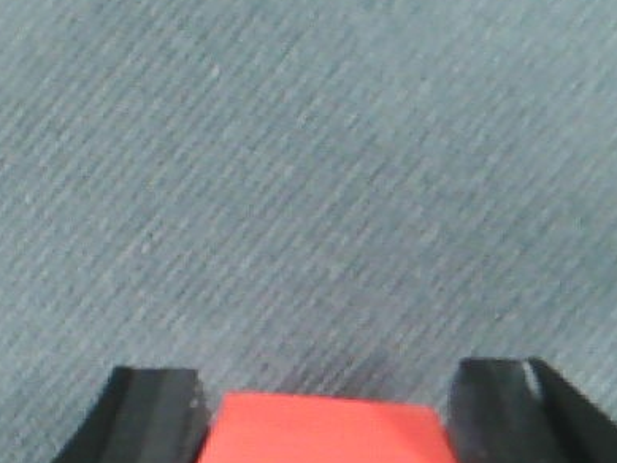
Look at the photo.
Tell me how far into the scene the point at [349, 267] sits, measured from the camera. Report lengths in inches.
Approximately 5.5 inches
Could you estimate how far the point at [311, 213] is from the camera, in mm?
Approximately 141 millimetres
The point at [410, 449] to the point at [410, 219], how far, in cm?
Approximately 5.0 centimetres
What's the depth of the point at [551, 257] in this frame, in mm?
Approximately 141 millimetres
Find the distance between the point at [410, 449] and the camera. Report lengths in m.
Approximately 0.101 metres
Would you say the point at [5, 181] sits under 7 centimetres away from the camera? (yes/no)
No
